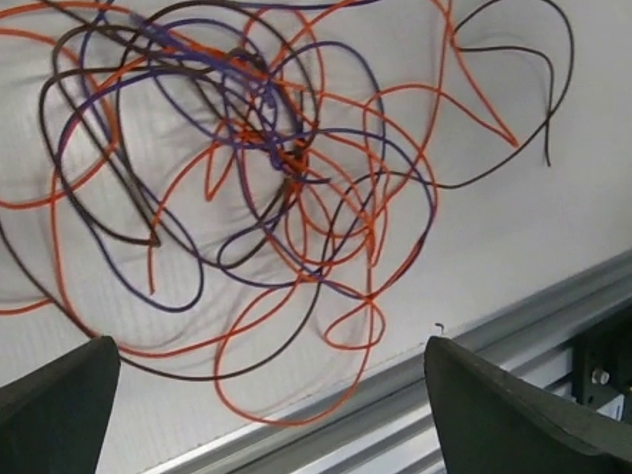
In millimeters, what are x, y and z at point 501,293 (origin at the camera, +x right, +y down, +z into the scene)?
(120, 38, 373)

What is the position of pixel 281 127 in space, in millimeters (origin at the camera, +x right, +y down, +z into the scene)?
(-18, -50, 259)

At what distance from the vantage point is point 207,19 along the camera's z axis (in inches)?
9.15

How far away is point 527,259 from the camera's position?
1.251 feet

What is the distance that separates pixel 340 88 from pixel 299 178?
4.8 cm

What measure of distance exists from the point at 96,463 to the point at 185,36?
0.560 ft

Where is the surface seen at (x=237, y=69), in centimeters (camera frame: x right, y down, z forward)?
(-3.5, -7.1, 24.1)

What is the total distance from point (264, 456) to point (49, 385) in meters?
0.209

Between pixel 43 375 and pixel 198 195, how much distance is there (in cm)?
14.3

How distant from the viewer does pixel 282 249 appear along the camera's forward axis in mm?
270

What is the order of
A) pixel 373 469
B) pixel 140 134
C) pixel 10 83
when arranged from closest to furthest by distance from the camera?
pixel 10 83 < pixel 140 134 < pixel 373 469

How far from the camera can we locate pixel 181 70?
0.229m

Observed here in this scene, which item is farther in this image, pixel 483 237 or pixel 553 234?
pixel 553 234

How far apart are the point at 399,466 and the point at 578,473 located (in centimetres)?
29.5

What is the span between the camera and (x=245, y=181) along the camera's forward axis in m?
0.253

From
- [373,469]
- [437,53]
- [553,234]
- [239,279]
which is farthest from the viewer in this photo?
[553,234]

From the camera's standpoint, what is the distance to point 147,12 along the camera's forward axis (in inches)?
8.60

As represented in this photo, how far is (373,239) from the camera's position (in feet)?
0.986

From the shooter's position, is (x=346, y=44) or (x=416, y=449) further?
(x=416, y=449)

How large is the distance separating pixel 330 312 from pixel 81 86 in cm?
16.1

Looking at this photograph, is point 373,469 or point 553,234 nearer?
point 373,469

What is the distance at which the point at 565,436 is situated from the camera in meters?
0.082

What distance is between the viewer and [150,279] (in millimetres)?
235
